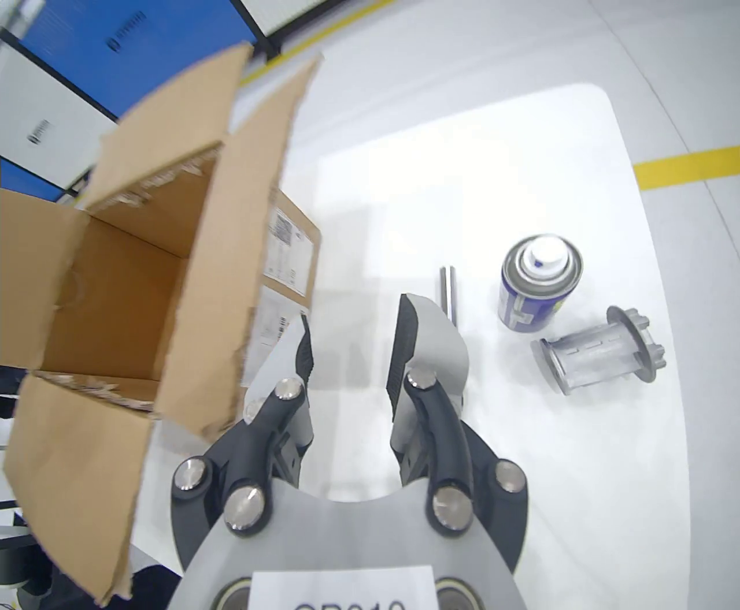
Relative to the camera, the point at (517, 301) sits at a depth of 19.3 centimeters.
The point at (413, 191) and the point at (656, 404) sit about 30.3 centimeters from each other.
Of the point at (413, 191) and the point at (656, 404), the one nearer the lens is the point at (656, 404).
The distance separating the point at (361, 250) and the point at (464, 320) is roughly 14.9 centimeters.
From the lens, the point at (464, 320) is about 27.4 centimeters away.
